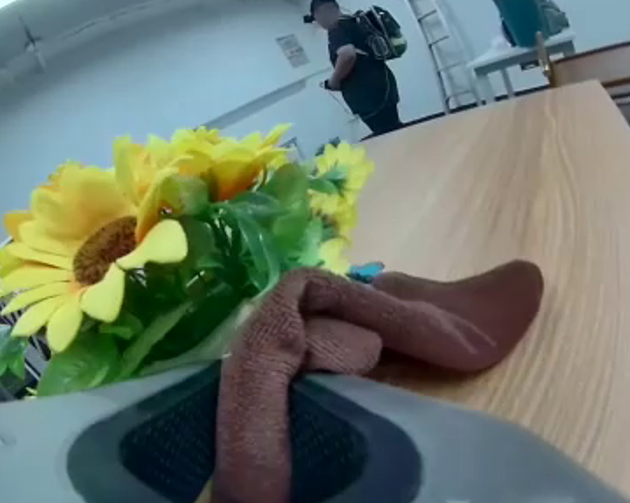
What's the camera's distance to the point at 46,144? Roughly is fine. 1.7 m
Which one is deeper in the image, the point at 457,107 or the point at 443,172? the point at 457,107
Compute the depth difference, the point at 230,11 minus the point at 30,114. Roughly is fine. 1.2 m
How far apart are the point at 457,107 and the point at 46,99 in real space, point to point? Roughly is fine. 5.1 m
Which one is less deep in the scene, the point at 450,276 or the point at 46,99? the point at 450,276
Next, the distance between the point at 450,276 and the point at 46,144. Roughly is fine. 3.4 m
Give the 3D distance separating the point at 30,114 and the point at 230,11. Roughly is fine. 3.0 m
